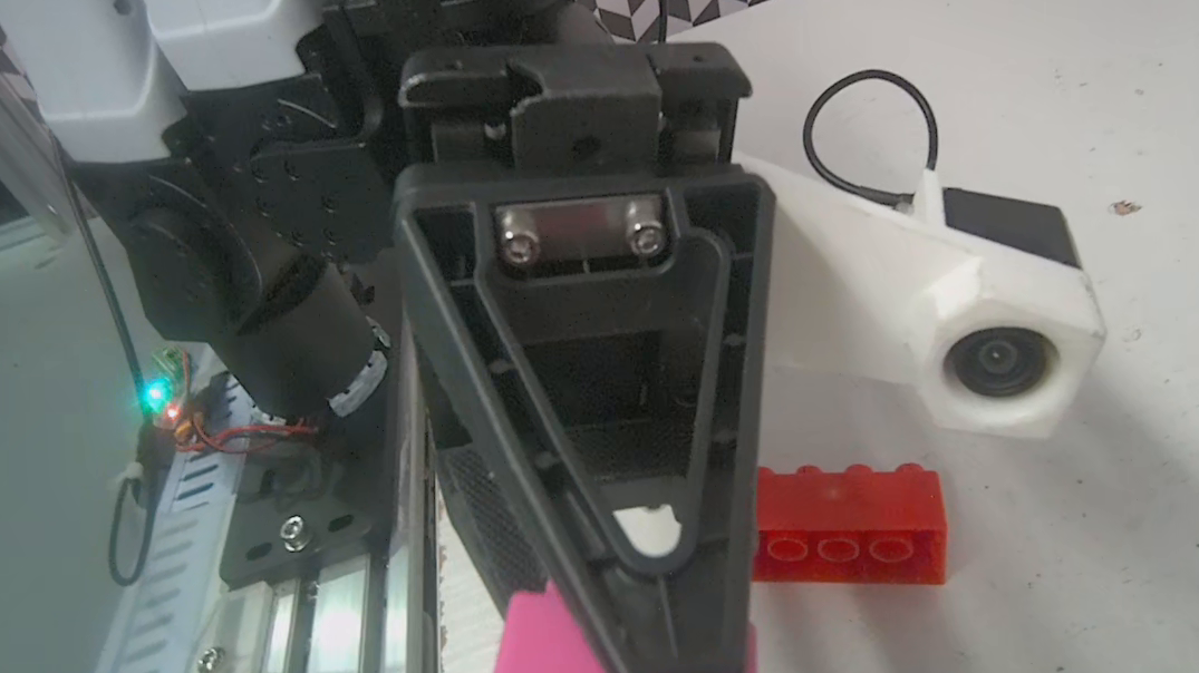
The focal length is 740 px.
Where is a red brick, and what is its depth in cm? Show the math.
Location: (844, 528)
Edge pixels: (850, 583), (852, 466)
Size in the image = sqrt((852 - 850)**2 + (583 - 466)**2) = 117 px
Physical size ~ 3.5 cm
Distance from the camera = focal length * physical size / size in the image = 740 * 3.5 / 117 = 22.1 cm
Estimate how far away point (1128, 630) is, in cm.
20.9
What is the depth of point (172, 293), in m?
0.27
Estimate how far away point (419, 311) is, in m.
0.12
